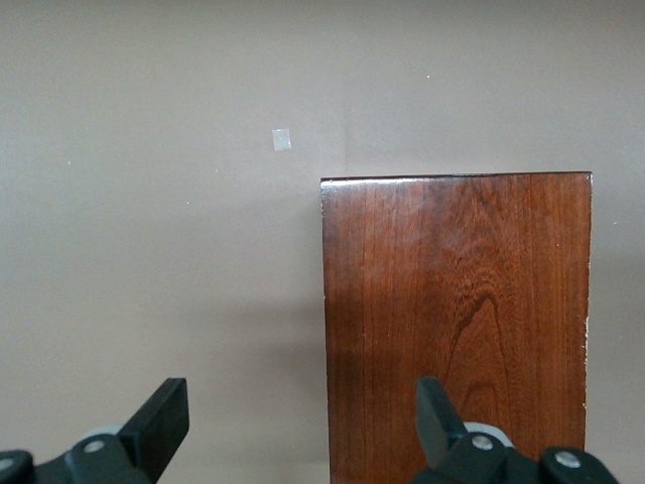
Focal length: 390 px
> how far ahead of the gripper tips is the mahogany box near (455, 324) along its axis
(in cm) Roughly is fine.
Approx. 21 cm.
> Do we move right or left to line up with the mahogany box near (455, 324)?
Hmm, right.
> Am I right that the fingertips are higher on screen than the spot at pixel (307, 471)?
Yes.
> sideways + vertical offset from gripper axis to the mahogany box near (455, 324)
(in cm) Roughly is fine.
You'd move 13 cm to the right and 3 cm down.
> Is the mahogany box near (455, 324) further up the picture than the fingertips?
Yes.
